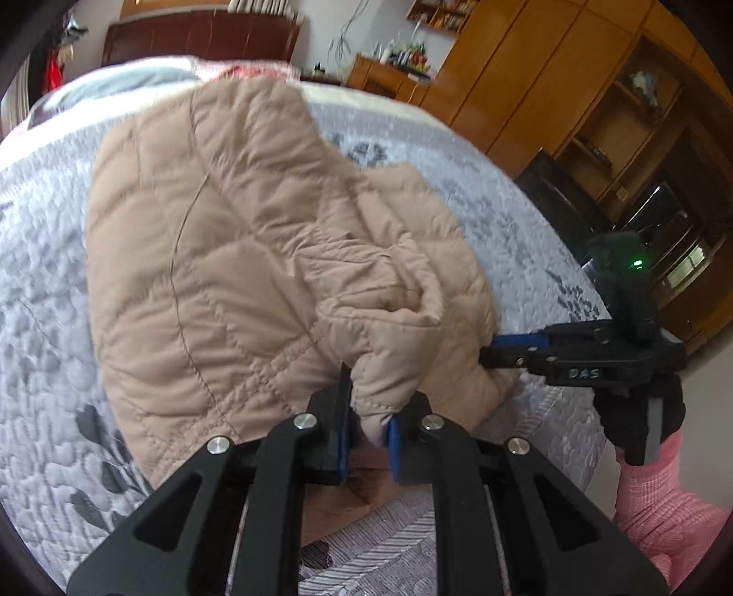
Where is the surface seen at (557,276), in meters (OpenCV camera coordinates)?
(0.329, -0.044, 0.411)

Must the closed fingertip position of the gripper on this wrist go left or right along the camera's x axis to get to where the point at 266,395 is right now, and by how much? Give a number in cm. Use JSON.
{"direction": "left", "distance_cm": 3.7}

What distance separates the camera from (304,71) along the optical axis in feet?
6.422

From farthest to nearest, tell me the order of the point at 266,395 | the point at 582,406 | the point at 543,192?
the point at 543,192
the point at 582,406
the point at 266,395

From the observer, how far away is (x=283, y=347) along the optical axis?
10.3cm

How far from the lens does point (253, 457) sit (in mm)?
65

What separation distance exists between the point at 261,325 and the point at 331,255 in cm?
4.4

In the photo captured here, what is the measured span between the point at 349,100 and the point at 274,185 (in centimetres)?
58.8

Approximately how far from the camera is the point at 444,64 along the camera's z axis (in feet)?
4.801

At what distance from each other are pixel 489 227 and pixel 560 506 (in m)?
0.405

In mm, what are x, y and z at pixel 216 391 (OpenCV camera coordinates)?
(-53, 32, 85)

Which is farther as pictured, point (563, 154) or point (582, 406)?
point (563, 154)

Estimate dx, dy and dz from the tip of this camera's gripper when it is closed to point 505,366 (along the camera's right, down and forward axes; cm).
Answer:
(10.3, 1.4, 5.9)

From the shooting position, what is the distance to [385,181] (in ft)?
0.803

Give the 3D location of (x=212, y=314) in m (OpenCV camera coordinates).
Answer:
(-0.057, 0.005, 0.092)

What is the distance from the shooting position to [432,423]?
0.074 m

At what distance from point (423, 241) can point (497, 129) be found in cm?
172.7

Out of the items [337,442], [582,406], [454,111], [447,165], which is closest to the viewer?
[337,442]

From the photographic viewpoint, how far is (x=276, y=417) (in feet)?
0.302

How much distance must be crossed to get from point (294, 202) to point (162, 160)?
3.30 inches

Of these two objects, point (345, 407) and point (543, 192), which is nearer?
point (345, 407)

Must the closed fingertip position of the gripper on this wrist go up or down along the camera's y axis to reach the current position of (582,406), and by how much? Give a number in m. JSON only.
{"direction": "down", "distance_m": 0.094}

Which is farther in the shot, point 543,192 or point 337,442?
point 543,192

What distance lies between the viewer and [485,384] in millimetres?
190

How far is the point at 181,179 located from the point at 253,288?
0.073 meters

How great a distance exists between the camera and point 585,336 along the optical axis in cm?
18.6

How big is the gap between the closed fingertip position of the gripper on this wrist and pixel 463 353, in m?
0.086
